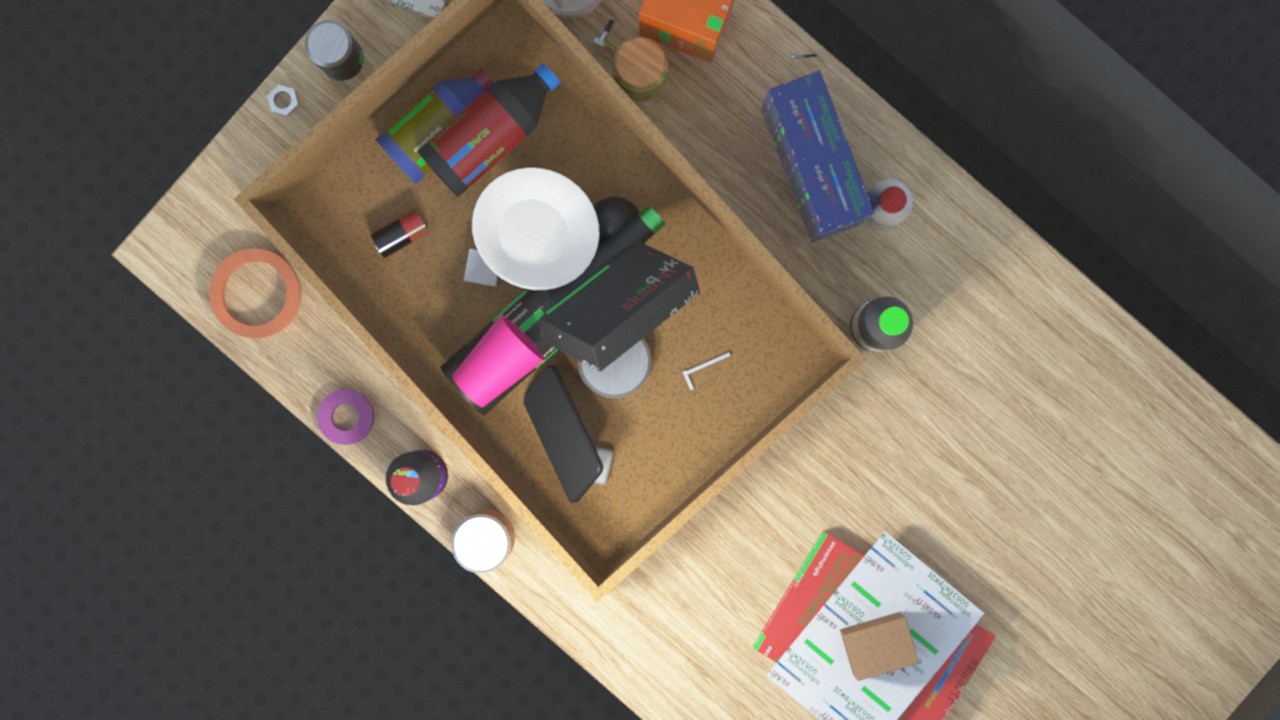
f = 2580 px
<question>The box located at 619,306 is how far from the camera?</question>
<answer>2.84 m</answer>
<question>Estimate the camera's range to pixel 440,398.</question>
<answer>3.01 m</answer>
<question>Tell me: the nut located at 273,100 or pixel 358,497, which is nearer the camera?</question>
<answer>the nut located at 273,100</answer>
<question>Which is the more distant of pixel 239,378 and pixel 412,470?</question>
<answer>pixel 239,378</answer>
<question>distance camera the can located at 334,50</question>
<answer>2.89 m</answer>
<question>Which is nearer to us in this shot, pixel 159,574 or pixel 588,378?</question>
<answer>pixel 588,378</answer>
